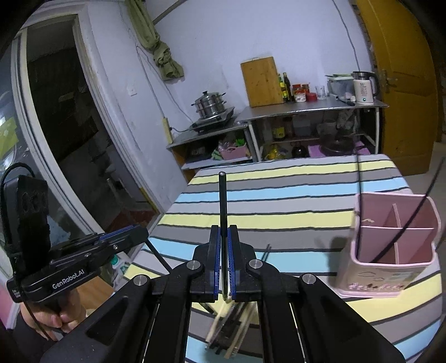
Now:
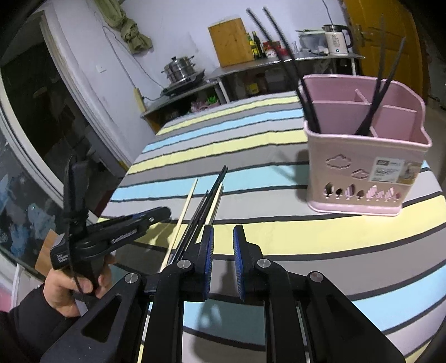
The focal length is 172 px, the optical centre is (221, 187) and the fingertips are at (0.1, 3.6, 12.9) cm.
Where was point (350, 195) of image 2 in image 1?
[367, 287]
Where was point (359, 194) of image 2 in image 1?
[374, 287]
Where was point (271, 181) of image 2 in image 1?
[309, 267]
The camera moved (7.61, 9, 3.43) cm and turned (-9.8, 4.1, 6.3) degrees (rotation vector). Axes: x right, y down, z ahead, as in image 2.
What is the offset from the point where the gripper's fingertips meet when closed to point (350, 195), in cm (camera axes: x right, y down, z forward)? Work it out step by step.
Same point in image 1: (367, 287)
Lens distortion: too large to triangulate
Depth: about 15.6 cm
Right of the camera: about 14.8 cm
Down from the camera: about 0.9 cm
From the fingertips = (right, down, depth) - fingertips = (14.8, 0.9, 15.6) - (0.1, 3.6, 12.9) = (14.7, -2.7, 2.7) cm
Between the fingers? no
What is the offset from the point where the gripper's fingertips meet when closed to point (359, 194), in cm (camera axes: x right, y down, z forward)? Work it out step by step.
Same point in image 1: (374, 287)
Lens distortion: too large to triangulate
Depth: about 14.8 cm
Right of the camera: about 15.7 cm
Down from the camera: about 0.8 cm
From the fingertips = (right, down, depth) - fingertips = (15.7, 0.8, 14.8) - (0.1, 3.6, 12.9) = (15.6, -2.8, 1.9) cm
Between the fingers? no
